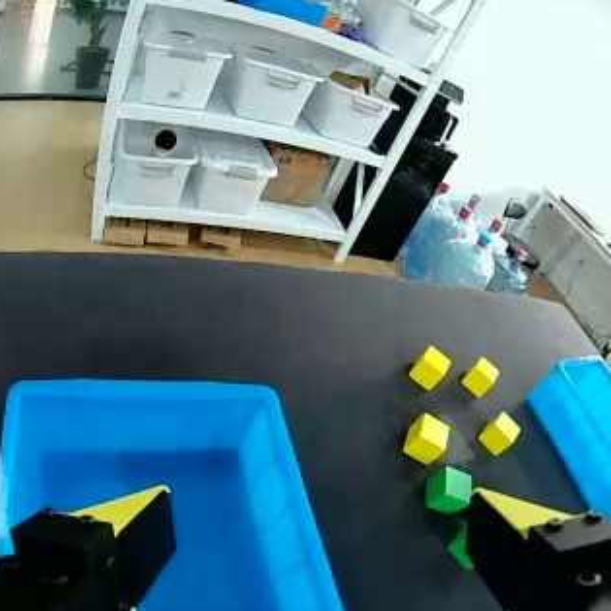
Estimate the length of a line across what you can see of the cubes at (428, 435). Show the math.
Actual size ≈ 4.3 cm
Edges: (416, 461), (437, 419)
Size in the image = √((437 - 416)² + (461 - 419)²) = 47 px
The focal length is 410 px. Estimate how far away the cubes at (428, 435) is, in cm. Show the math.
Depth = focal length · actual size / size in the image = 410 · 4.3 / 47 = 37.5 cm
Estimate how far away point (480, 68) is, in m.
1.79
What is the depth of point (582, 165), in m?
2.44
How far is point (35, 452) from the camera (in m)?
0.21
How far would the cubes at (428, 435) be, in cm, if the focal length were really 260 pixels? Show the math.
Depth = focal length · actual size / size in the image = 260 · 4.3 / 47 = 23.8 cm
